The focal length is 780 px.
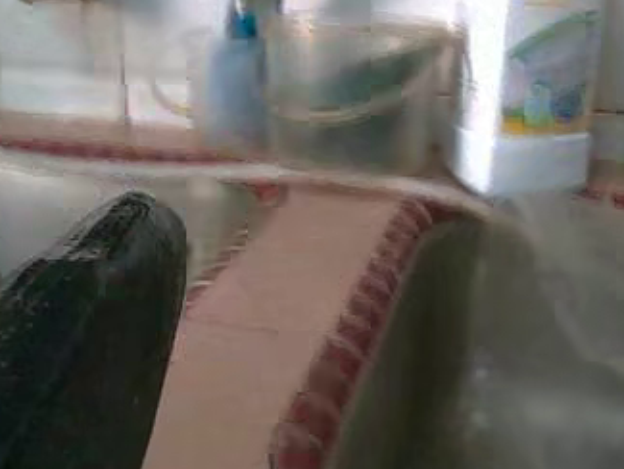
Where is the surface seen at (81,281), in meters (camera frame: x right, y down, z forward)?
(-0.022, 0.004, 0.076)

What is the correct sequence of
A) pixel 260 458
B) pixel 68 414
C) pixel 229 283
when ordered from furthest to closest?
pixel 229 283 → pixel 260 458 → pixel 68 414

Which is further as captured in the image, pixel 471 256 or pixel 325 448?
pixel 471 256

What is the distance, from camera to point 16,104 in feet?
2.09

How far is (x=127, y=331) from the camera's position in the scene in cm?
8.1

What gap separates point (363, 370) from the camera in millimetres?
308

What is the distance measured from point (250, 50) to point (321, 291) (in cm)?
21.1

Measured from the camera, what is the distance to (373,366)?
12.49 inches

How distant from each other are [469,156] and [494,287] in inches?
3.11

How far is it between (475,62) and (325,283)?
0.17 meters

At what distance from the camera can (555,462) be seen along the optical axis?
0.40 metres

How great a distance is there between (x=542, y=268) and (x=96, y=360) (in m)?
0.37

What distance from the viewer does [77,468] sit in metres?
0.07

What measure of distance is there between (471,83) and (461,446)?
203mm

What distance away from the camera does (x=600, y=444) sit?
41.0 centimetres

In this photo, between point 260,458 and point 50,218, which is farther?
point 50,218

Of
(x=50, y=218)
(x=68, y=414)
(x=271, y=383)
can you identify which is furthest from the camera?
(x=50, y=218)

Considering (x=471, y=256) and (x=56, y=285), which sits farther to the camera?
(x=471, y=256)

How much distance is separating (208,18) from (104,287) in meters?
0.52

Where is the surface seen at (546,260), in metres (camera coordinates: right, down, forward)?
(0.129, 0.014, 0.417)

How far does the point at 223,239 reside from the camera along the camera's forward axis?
0.49 metres

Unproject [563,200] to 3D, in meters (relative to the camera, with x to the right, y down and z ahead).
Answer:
(0.147, -0.020, 0.442)

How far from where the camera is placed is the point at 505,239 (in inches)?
16.98
